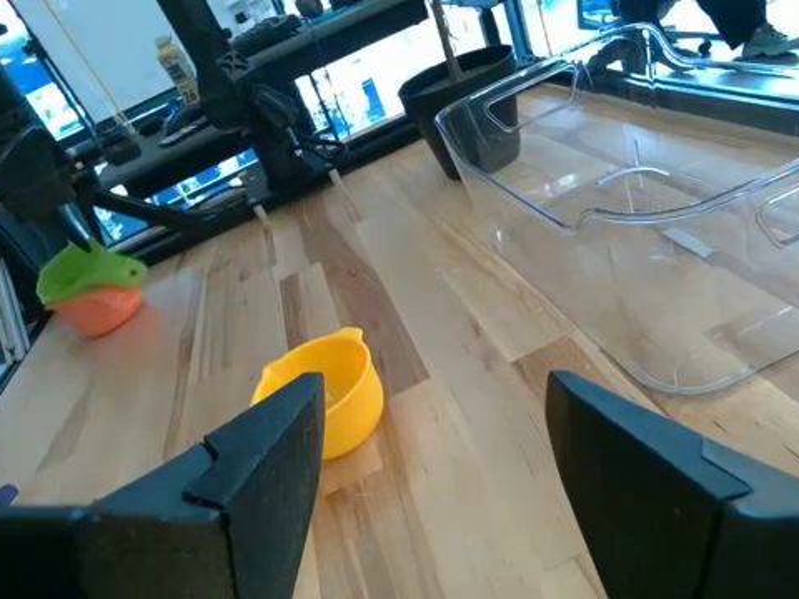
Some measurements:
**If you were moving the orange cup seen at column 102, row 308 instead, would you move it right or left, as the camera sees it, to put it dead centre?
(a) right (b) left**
a

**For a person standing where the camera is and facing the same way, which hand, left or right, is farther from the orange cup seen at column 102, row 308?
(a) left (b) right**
b

